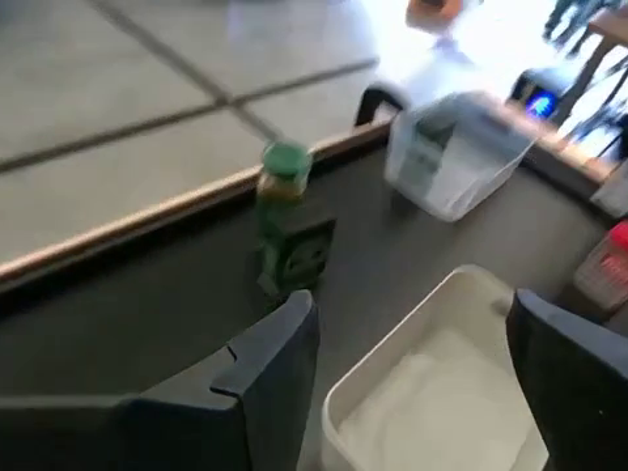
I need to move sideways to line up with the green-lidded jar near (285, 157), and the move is 8.9 centimetres left.
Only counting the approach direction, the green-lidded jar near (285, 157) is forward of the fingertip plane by 28.6 centimetres.
